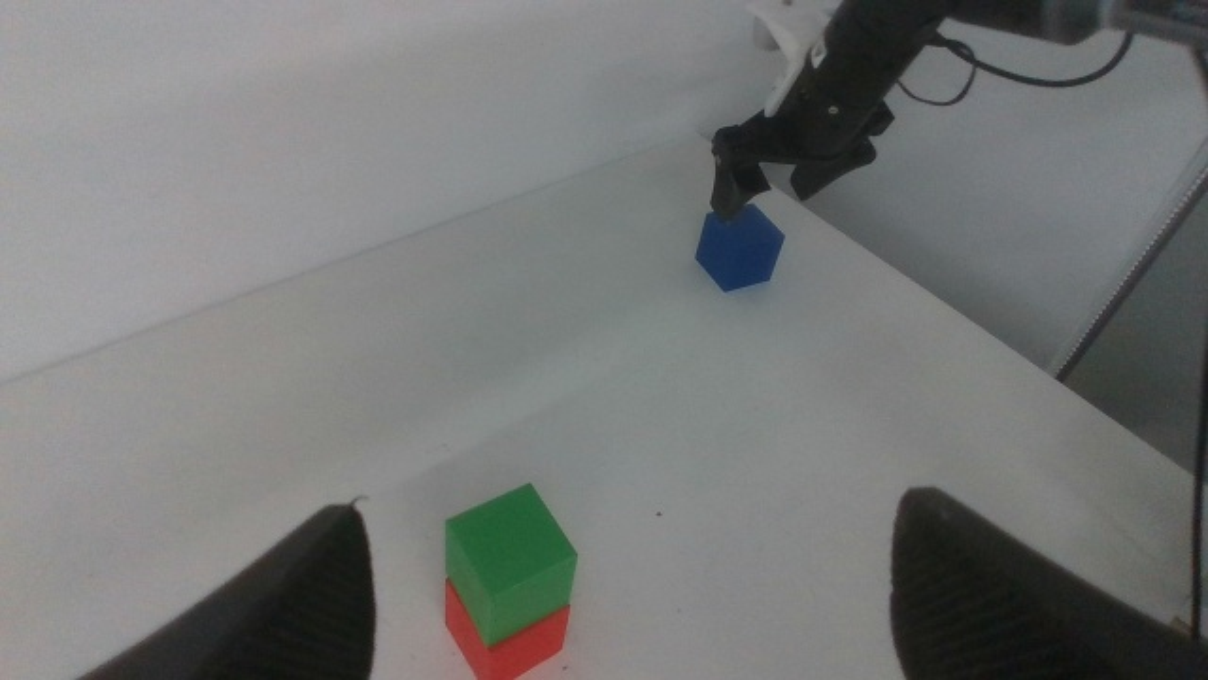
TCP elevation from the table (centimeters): 37.6
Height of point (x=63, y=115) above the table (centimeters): 18.0
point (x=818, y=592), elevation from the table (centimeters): 0.0
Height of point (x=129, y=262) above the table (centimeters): 6.0
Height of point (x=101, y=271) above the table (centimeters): 6.0
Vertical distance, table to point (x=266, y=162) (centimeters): 10.6
